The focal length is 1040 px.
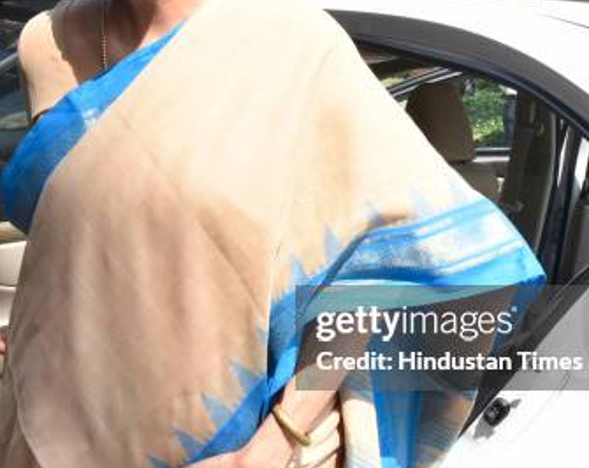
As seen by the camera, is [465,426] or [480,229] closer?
[480,229]

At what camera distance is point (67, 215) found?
55.8 inches

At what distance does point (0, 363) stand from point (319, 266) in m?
1.40

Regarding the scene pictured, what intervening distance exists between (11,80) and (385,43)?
3.72ft

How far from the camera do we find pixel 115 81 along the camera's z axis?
1438 mm

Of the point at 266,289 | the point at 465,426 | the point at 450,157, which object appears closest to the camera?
the point at 266,289

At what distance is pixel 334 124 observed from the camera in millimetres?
1349

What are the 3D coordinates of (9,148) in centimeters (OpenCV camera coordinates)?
(-76, -23, 270)

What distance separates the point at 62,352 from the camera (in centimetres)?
145

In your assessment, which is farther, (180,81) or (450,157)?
(450,157)

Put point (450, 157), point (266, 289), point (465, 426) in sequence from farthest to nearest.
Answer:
point (450, 157) → point (465, 426) → point (266, 289)

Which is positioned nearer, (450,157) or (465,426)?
(465,426)

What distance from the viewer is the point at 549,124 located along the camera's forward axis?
243 cm

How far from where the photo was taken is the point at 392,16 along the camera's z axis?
6.67 feet

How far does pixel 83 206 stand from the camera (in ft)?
4.59

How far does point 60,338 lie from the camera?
1.45m

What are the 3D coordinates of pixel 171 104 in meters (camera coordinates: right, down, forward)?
(-0.16, -0.17, 1.36)

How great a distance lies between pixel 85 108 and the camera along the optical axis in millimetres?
1450

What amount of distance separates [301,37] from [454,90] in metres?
1.18

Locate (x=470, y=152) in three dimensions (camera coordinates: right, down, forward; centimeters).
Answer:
(42, -20, 254)

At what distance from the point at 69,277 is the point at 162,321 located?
0.54 ft

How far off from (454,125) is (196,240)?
1330mm

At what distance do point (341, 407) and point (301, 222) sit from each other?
1.01 ft
